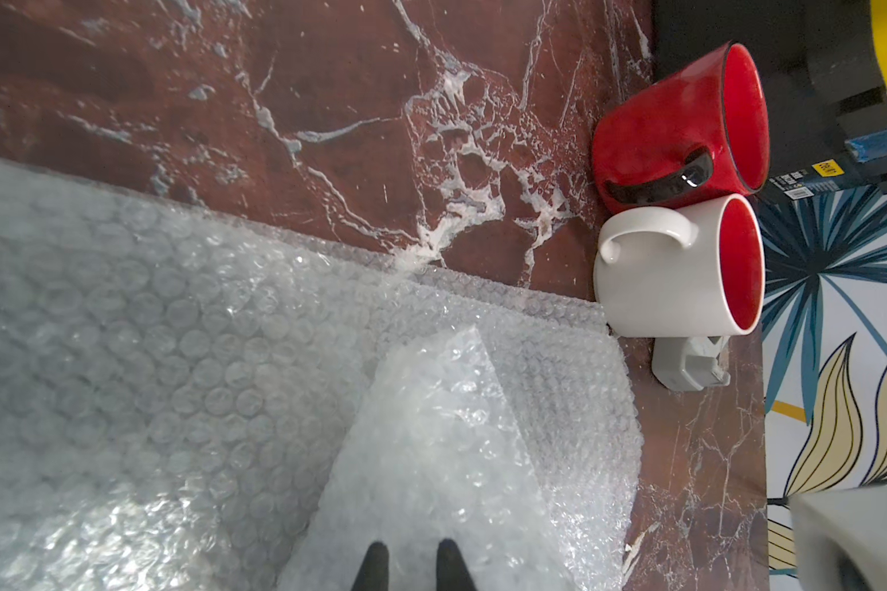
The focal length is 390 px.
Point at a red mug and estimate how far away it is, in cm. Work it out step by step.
Position in the image: (682, 143)
Endpoints: (668, 77), (692, 203)
Size in the image = √((692 − 668)² + (203 − 77)²) = 128 px
True size ≈ 8.1 cm
Depth = focal length × true size / size in the image = 390 × 8.1 / 128 = 24.7 cm
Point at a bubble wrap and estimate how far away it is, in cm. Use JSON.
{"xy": [120, 355], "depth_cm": 13.3}
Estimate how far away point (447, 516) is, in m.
0.107
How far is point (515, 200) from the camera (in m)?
0.249
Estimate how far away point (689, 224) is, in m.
0.233
